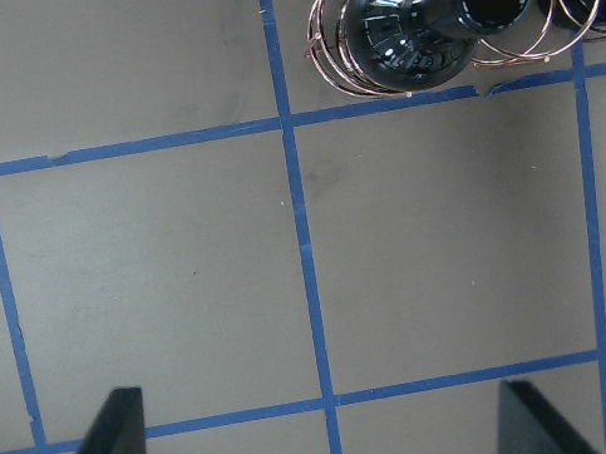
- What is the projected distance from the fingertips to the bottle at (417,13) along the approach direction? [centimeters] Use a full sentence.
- Moving straight along its axis, the tool tip reaches the level of the bottle at (417,13) after 11.8 centimeters.
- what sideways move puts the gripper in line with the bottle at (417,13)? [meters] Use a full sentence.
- Lining my fingers up with the bottle at (417,13) takes a sideways move of 0.053 meters right.
